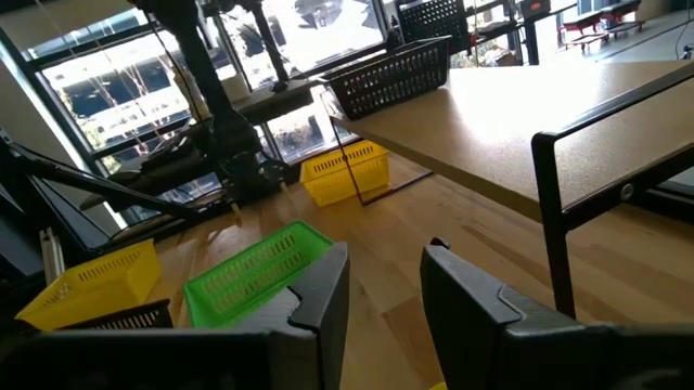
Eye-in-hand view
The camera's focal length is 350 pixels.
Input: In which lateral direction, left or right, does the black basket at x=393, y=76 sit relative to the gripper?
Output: Right.
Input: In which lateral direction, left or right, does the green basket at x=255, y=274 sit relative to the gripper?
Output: Left.
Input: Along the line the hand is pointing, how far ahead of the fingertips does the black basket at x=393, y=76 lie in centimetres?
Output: 35.5 cm.
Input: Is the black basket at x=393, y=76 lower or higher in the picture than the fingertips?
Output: Higher.
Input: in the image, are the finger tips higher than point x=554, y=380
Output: Yes.
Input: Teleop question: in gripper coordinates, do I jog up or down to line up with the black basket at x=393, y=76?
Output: Up.
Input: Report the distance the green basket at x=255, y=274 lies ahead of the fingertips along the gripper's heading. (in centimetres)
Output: 26.4 cm.
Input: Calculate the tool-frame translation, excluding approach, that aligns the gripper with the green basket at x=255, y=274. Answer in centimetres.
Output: 12.8 cm left; 18.0 cm down.
